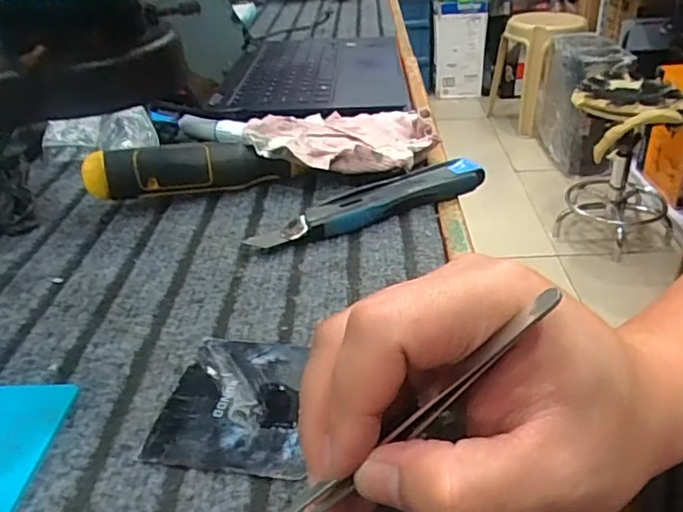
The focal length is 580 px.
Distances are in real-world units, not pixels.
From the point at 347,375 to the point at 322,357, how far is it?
2.7 centimetres

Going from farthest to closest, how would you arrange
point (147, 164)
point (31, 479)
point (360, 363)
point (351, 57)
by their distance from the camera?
point (351, 57) > point (147, 164) > point (31, 479) > point (360, 363)

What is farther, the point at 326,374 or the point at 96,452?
the point at 96,452

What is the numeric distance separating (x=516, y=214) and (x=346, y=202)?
1.711m

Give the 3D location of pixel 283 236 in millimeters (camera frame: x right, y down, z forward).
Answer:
(-37, -12, 381)

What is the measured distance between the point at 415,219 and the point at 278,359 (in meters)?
0.163

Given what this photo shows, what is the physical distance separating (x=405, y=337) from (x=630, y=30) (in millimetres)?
2708

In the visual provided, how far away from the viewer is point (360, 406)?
165 millimetres

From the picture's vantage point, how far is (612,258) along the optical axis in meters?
1.734

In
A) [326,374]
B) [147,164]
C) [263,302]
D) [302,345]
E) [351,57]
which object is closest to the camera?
[326,374]

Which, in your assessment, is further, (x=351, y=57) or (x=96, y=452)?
(x=351, y=57)

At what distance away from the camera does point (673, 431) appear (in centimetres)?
19.5

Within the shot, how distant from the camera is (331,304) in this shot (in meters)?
0.332

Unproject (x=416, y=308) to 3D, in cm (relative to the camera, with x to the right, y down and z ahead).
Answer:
(2.1, 1.5, 16.4)

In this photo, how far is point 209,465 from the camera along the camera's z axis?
0.242m

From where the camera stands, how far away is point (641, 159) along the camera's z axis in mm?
2015

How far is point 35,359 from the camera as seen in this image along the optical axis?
1.005 ft

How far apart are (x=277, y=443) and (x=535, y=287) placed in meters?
0.134

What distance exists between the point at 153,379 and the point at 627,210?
6.079 ft

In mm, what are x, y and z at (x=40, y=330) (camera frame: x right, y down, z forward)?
(-162, 40, 328)

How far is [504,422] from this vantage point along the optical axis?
173mm

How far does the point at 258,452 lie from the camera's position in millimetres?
245

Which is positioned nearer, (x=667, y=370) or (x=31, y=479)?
(x=667, y=370)
